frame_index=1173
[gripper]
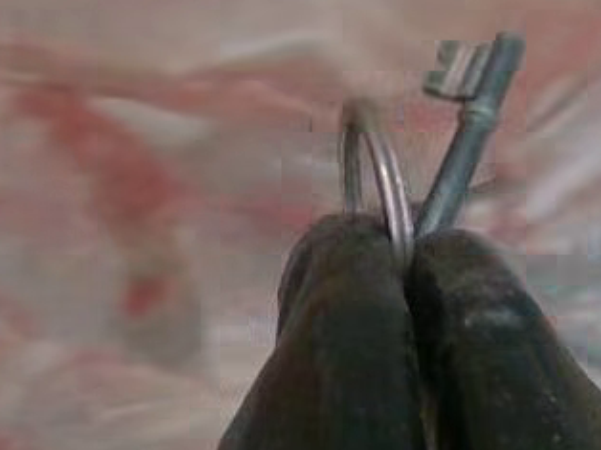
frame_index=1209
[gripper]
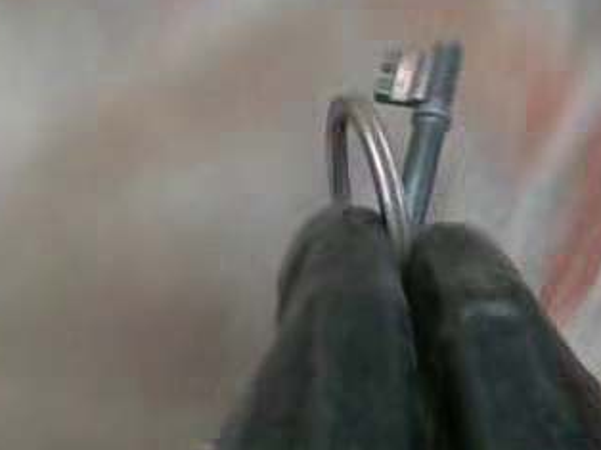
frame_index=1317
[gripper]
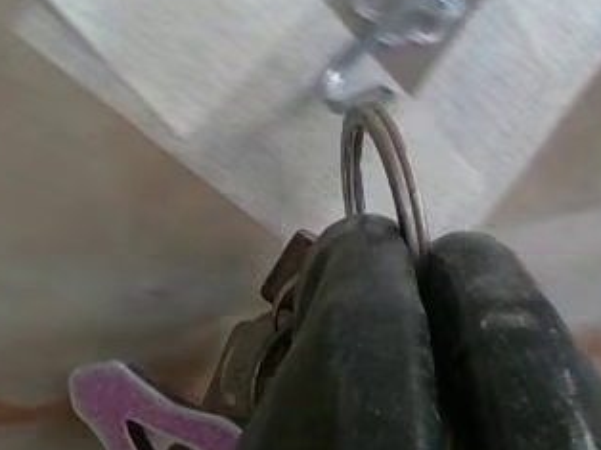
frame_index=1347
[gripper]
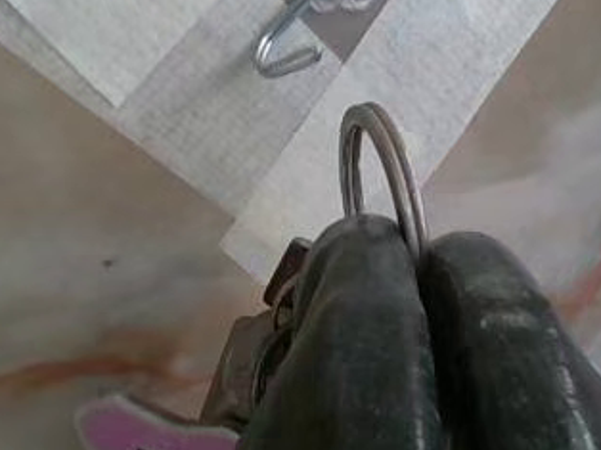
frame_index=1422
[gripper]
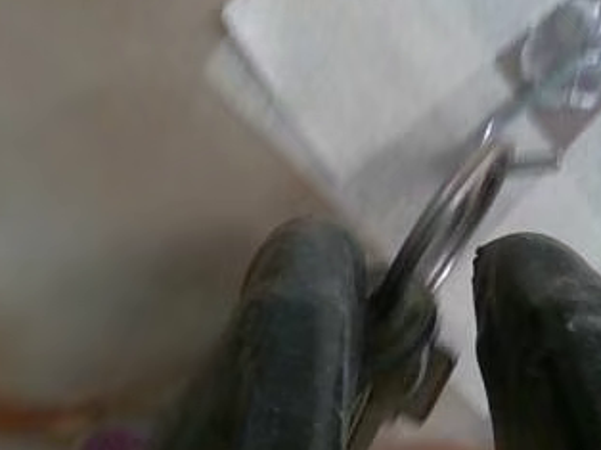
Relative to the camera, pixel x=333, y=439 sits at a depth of 62 mm.
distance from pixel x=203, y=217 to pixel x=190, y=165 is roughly 9 mm
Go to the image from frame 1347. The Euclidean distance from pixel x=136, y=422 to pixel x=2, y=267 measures 35 mm.
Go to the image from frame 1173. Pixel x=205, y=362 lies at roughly 318 mm from the camera.
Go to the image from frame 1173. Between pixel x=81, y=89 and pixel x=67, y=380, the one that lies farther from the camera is pixel x=67, y=380.
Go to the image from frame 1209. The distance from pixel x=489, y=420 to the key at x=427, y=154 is 64 mm.
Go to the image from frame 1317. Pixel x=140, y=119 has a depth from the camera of 117 mm.
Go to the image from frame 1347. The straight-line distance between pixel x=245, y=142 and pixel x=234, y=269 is 26 mm.
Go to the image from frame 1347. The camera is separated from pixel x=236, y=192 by 142 mm.
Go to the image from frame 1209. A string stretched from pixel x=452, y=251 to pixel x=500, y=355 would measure 19 mm.
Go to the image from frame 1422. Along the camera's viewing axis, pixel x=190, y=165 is 114 mm out.
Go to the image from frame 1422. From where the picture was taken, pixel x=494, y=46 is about 122 mm away.
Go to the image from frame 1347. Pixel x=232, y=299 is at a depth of 154 mm.
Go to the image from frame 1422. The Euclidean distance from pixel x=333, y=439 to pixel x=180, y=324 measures 68 mm.
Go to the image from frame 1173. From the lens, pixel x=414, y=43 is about 196 mm away.
